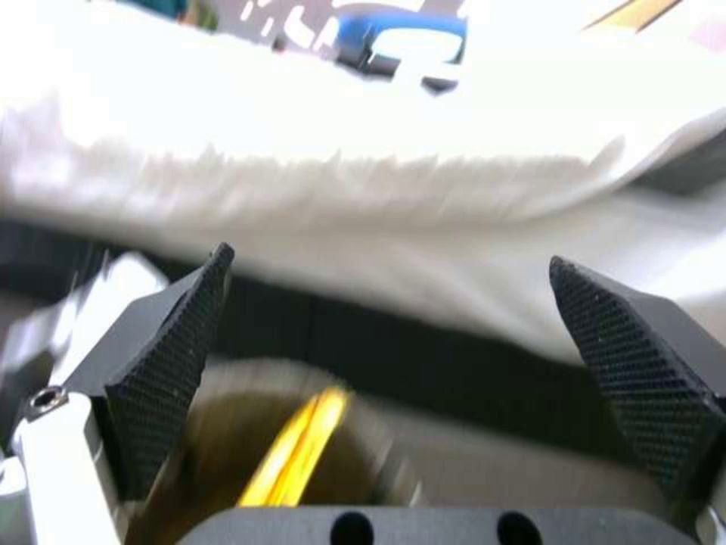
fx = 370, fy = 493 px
the spot at pixel 245,127 z distance from camera ... 0.387 meters
the spot at pixel 311,186 distance from lens ... 0.389 meters
the spot at pixel 118,198 distance from viewpoint ... 0.406 meters
camera range to the spot at pixel 262,260 ... 0.438 meters
the spot at pixel 480,239 depth estimate ... 0.460 meters
depth reading for the spot at pixel 683,487 ... 0.074 meters
